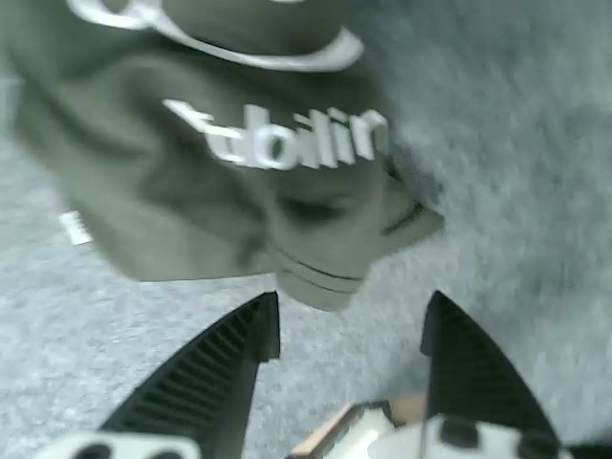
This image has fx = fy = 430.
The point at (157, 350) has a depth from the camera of 7.0in.
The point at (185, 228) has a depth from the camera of 4.9in.
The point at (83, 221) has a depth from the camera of 5.6in.
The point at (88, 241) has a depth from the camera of 6.0in.
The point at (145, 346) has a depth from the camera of 6.9in.
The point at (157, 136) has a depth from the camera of 4.5in.
